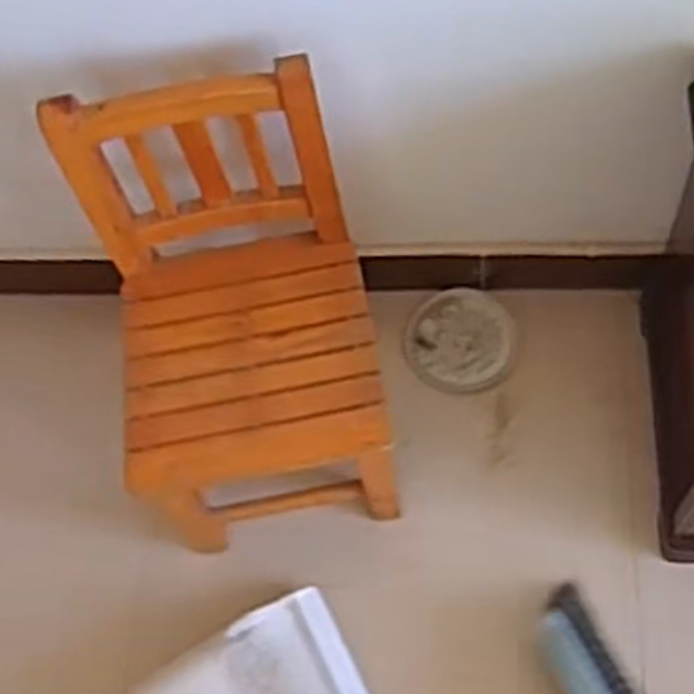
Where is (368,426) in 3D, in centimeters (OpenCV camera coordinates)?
(2.4, 8.2, 114.8)

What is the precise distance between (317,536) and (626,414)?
417 mm

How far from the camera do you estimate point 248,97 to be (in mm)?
1028

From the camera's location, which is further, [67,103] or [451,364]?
[451,364]

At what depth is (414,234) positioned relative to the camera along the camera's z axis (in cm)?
140.4

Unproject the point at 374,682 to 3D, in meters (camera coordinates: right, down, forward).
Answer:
(0.036, 0.401, 1.350)

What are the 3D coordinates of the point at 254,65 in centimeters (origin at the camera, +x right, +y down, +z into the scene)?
(-9.6, -29.0, 112.1)

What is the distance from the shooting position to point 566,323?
56.12 inches

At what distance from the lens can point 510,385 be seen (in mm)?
1409

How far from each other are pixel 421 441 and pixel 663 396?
0.31 meters

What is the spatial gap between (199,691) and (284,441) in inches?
11.82

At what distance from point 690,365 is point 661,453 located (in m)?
0.12

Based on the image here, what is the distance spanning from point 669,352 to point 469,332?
0.27m

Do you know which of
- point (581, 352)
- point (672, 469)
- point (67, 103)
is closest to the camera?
point (67, 103)

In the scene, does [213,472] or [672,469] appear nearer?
[213,472]

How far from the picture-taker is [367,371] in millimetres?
1148

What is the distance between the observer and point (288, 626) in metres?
1.31

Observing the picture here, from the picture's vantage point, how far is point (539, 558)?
134.5 centimetres

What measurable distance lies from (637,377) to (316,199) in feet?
1.65

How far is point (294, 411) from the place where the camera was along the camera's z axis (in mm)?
1156

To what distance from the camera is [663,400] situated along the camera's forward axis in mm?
1308

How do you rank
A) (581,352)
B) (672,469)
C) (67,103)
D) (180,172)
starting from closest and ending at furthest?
(67,103) < (180,172) < (672,469) < (581,352)

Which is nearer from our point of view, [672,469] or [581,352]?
[672,469]
